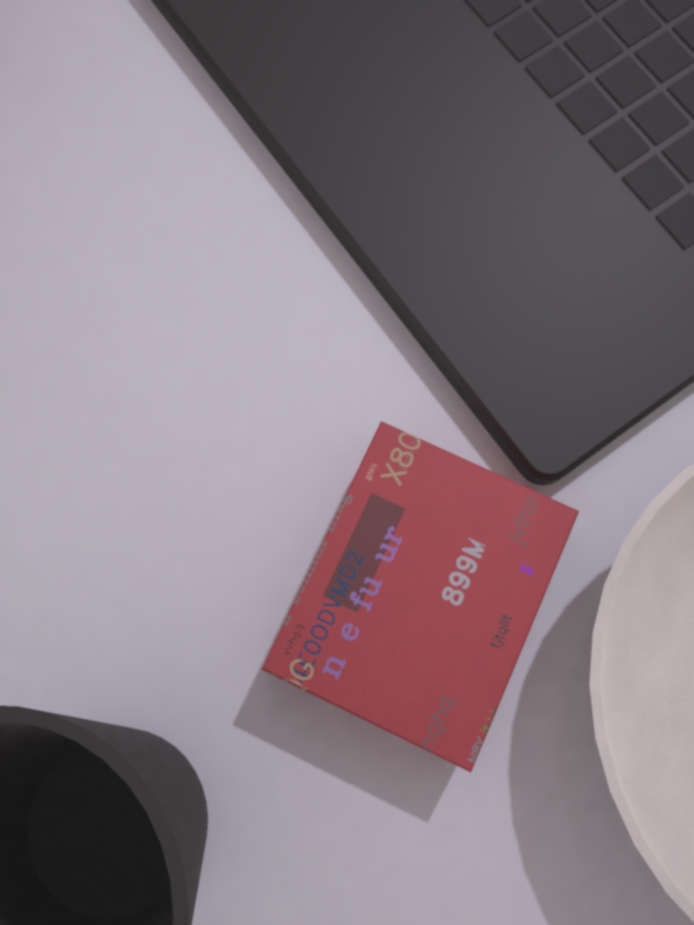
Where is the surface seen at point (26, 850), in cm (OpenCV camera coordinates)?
(-9.9, 12.0, 25.7)

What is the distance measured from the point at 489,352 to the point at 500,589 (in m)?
0.084

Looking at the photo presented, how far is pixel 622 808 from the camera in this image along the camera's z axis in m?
0.228

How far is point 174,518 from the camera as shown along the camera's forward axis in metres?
0.287

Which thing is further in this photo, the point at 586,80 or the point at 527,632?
the point at 586,80

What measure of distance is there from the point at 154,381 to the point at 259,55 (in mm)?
131

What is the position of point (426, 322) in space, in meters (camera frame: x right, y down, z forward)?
(0.028, -0.049, 0.291)

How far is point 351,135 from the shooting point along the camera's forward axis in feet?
1.010

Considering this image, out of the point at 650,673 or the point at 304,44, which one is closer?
the point at 650,673

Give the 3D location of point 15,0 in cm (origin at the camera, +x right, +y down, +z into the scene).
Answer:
(-13.3, -18.5, 33.4)

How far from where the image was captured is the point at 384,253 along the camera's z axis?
29.7 centimetres

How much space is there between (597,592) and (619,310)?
98 millimetres

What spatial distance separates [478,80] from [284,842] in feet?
0.908

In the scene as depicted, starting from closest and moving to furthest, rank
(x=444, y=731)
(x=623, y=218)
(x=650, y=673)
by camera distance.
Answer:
1. (x=444, y=731)
2. (x=650, y=673)
3. (x=623, y=218)

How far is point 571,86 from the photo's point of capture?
313mm

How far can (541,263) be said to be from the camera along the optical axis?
0.297 metres

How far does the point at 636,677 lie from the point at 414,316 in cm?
13.9

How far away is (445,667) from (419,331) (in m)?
0.115

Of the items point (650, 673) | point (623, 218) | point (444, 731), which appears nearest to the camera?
point (444, 731)

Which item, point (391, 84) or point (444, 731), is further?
point (391, 84)

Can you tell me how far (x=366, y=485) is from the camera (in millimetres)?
263

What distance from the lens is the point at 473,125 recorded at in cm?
30.9

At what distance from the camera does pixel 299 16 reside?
319 mm
